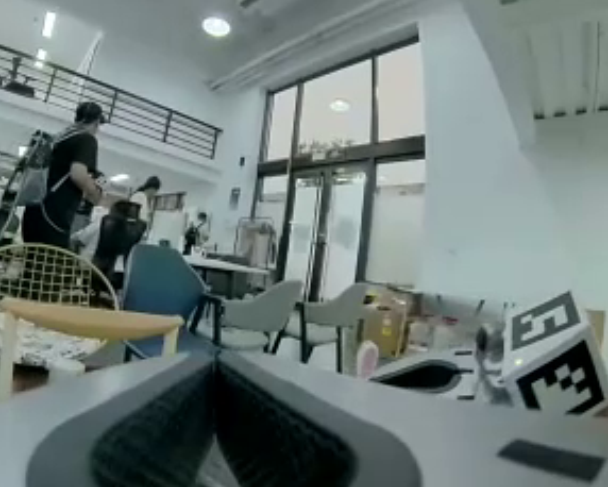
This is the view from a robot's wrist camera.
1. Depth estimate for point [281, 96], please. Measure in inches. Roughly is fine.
Approx. 251 in.
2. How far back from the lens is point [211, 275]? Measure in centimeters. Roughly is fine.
Approx. 234 cm.
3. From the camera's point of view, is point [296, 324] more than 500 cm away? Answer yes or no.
No.
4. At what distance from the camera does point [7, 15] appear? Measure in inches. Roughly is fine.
Approx. 127 in.
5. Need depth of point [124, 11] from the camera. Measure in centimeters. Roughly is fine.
Approx. 465 cm.
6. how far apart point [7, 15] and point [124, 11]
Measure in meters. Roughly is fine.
Approx. 2.35 m.
